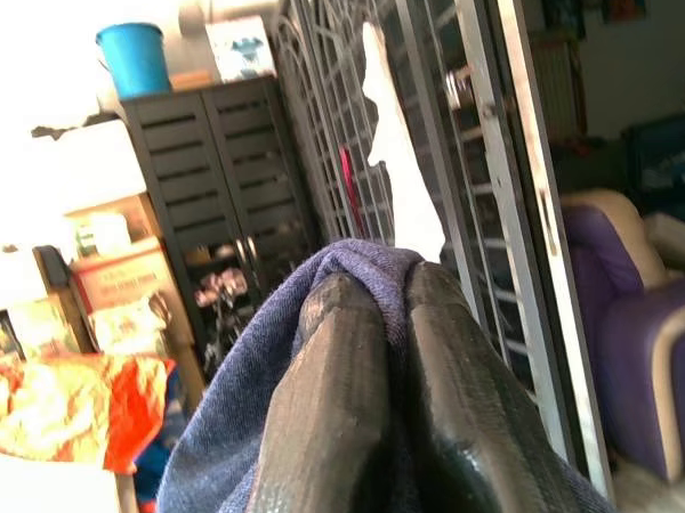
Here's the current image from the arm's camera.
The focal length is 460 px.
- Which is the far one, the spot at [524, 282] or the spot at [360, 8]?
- The spot at [360, 8]
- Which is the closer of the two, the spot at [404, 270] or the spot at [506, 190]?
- The spot at [404, 270]
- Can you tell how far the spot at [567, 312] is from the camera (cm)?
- 113.8 centimetres
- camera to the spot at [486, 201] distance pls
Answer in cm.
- 111.5 centimetres
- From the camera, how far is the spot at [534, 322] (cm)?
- 108.8 centimetres
